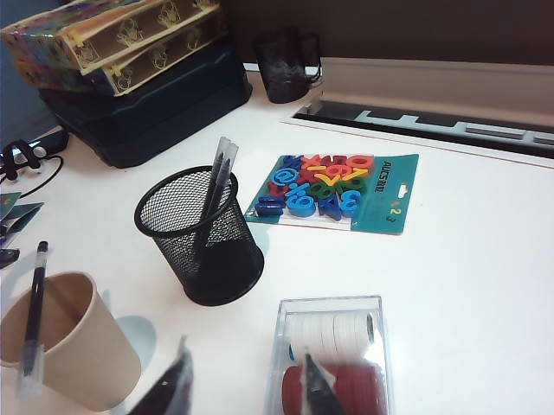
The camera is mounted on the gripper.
1. Is a finger opening of 0.06 m wide enough for the dark mug?
[A] No [B] Yes
A
2. Horizontally in the photo, is the path from the dark mug to the tan paper cup to the right or to the left?
[A] right [B] left
B
3. Compared with the tan paper cup, is the pen container at (212, 254) down or up in the picture?
[A] up [B] down
A
4. Image-space vertical direction needed to move the tan paper cup onto the dark mug: up or down?
[A] up [B] down
A
5. In image coordinates, is the tan paper cup located right or left of the pen container at (212, 254)?
[A] right [B] left
B
6. Would a robot that picked up the dark mug and carried it to the pen container at (212, 254) need to move it farther from the camera or closer to the camera?
[A] closer [B] farther
A
7. Tell me whether the dark mug has to head closer to the camera or farther from the camera to reach the tan paper cup.
[A] farther [B] closer
B
